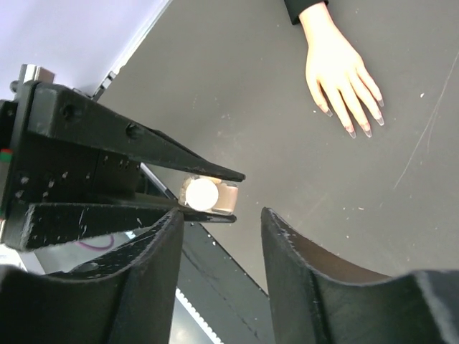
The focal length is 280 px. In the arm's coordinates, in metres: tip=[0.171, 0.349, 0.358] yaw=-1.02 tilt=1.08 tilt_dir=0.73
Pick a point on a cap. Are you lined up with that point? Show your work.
Cap: at (201, 193)
Where the gripper would land if it went straight down: (222, 212)
Error right in the picture ~ -0.003 m
Error up in the picture ~ 0.008 m
Picture right, in the arm's axes = (cos(yaw), sin(yaw)) = (cos(-1.02), sin(-1.02)) = (0.523, -0.852)
Picture up, in the arm's axes = (-sin(yaw), cos(yaw)) = (0.852, 0.523)
Move = error right * picture right + error up * picture up = -0.003 * (0.523, -0.852) + 0.008 * (0.852, 0.523) = (0.005, 0.007) m
Goal = tip + move = (0.171, 0.349) + (0.005, 0.007) = (0.176, 0.356) m
Length of the move = sqrt(0.005**2 + 0.007**2) = 0.009 m
Lined up (within 0.02 m)? 0.009 < 0.02, so yes
